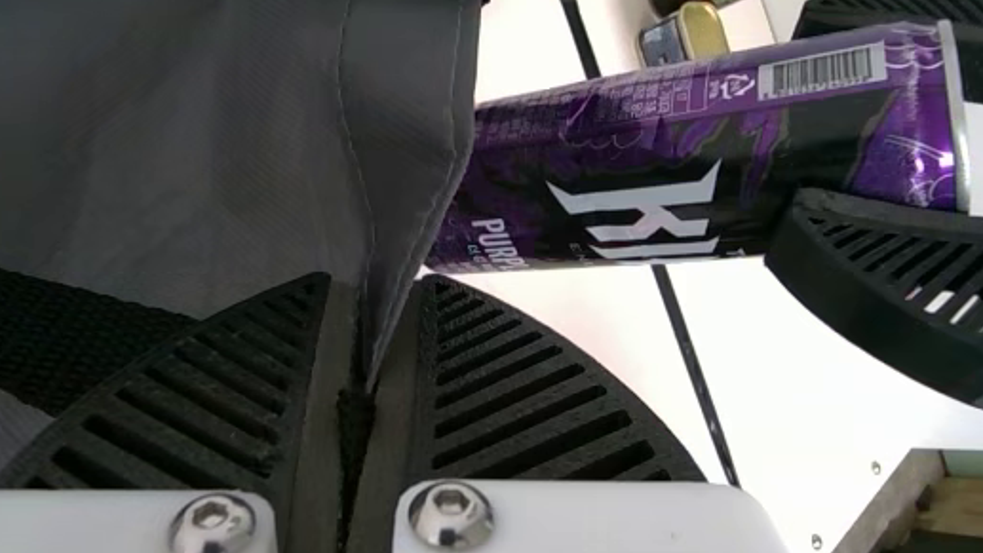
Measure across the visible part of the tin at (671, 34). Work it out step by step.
Physical size ≈ 6.4 cm
Opposite edges: (640, 39), (723, 27)
Size in pixels = sqrt((723 - 640)^2 + (39 - 27)^2) = 84 px
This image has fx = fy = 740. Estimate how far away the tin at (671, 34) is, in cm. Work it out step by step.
Depth = focal length * physical size / size in pixels = 740 * 6.4 / 84 = 56.4 cm
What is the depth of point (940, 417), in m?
0.754
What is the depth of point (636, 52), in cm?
61.6
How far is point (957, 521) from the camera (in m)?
1.974
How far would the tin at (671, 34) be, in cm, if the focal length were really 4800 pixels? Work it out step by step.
Depth = focal length * physical size / size in pixels = 4800 * 6.4 / 84 = 365.7 cm
